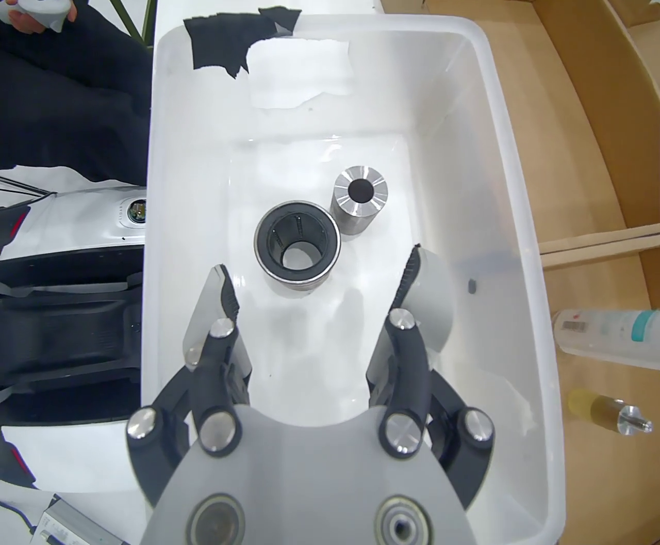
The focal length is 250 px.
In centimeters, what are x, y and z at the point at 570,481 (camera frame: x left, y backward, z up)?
(-21.7, -18.7, -19.6)

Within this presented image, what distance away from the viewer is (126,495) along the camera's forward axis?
0.374 meters

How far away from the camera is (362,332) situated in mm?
206

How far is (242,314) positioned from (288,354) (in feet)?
0.166

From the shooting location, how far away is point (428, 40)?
148mm

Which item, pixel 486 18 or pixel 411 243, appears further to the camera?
pixel 486 18

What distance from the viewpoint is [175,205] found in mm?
139

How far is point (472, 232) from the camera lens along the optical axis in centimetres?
15.7

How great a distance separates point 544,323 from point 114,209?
23.91 inches

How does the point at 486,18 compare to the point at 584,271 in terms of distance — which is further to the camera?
the point at 486,18

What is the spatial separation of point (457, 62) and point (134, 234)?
0.516 meters

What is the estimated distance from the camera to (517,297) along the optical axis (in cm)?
12.3

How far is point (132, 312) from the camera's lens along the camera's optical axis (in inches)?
19.33

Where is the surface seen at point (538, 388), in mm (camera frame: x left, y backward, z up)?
(-104, -113, -62)

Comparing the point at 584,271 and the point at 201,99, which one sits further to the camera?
the point at 584,271

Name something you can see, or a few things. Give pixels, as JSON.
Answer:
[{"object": "clear bin", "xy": [507, 156]}]

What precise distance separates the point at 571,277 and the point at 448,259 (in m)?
0.138

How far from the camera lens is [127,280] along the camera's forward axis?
1.717ft
